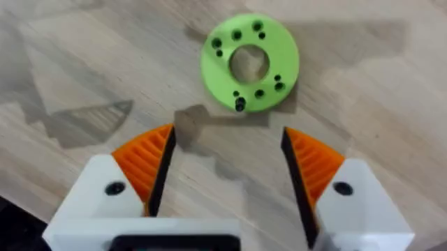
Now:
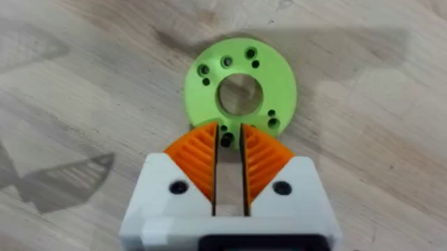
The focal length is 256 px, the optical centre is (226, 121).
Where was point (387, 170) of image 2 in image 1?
[373, 139]
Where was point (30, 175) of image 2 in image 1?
[57, 114]
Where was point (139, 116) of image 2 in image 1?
[159, 69]
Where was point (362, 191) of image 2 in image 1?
[349, 156]
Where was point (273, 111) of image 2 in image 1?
[279, 76]
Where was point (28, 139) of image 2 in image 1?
[59, 81]
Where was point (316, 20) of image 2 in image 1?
out of view
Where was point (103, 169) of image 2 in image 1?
[122, 114]
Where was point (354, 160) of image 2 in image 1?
[345, 127]
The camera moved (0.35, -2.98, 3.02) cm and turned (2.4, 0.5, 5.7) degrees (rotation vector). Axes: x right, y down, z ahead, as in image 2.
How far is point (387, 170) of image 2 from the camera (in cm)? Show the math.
Same point in image 1: (373, 139)
Lens distortion: small
Without the rotation = (373, 139) rotated by (-2.4, -0.5, -5.7) degrees = (372, 135)
Parallax in y = 135 - 170 = -35 px
Pixels from centre = 135 - 121 = 14 px
Depth = (focal length * move down - pixels from centre * move ahead) / parallax = (256 * (-2.98) - 14 * 3.02) / (-35) = (-762.88 - 42.28) / (-35) = -805.16 / (-35) = 23.0 cm
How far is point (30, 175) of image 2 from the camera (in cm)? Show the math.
Same point in image 1: (57, 114)
Lens distortion: small
Without the rotation = (57, 114) rotated by (-2.4, -0.5, -5.7) degrees = (54, 142)
Parallax in y = 142 - 175 = -33 px
Pixels from centre = 142 - 121 = 21 px
Depth = (focal length * move down - pixels from centre * move ahead) / parallax = (256 * (-2.98) - 21 * 3.02) / (-33) = (-762.88 - 63.42) / (-33) = -826.3 / (-33) = 25.0 cm
